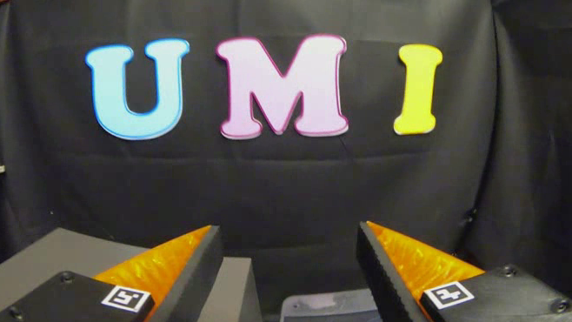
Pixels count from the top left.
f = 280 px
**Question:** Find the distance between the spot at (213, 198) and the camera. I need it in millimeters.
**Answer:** 845 millimeters

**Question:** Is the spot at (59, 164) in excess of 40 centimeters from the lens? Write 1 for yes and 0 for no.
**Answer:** 1

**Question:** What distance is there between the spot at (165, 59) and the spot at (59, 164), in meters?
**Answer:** 0.622 meters

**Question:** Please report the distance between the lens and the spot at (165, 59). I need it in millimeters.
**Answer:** 708 millimeters

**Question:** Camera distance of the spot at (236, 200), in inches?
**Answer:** 33.5 inches

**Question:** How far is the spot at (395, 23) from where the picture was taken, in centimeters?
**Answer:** 70.7 centimeters

